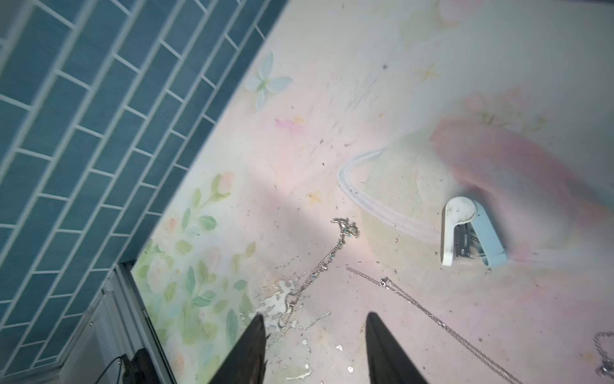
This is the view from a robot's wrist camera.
Report the point-to-point distance between point (361, 101) and point (322, 46). Measure in centimetres. Round it. Number only.
Answer: 14
Which one is more in the foreground, point (458, 314) or point (315, 20)?
Answer: point (458, 314)
In this image, is point (361, 101) over 18 centimetres away from the camera?
Answer: yep
please estimate depth for point (322, 46)
Measure in centimetres. Round it. Number only.
Answer: 38
From where this photo was taken, how far away is point (464, 86)? Measure in centimetres. Round it. Number only.
Answer: 27
is point (191, 340) closer than 50 centimetres to the camera
Answer: yep
From the camera, how far is point (559, 183)? Measure in centimetres. Round it. Number only.
Answer: 21
